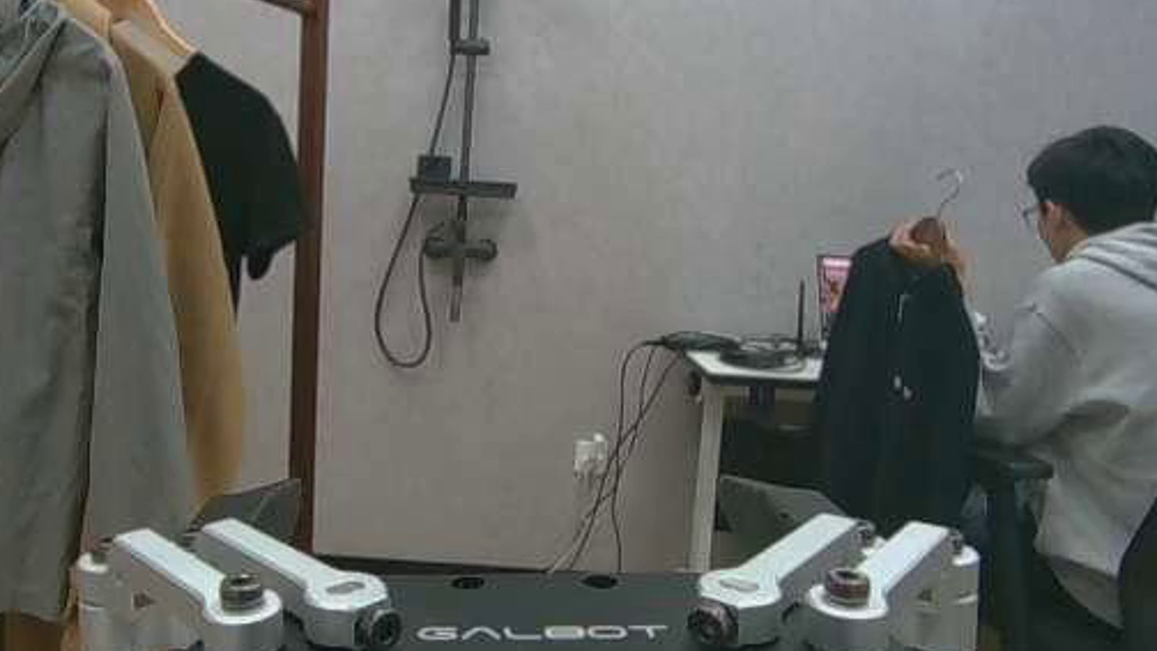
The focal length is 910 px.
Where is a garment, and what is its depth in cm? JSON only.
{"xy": [1093, 385], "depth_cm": 141.2}
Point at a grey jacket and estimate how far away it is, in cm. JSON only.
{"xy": [65, 373], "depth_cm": 93.1}
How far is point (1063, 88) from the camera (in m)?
2.362
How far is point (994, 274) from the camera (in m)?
2.417
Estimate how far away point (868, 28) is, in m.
2.361
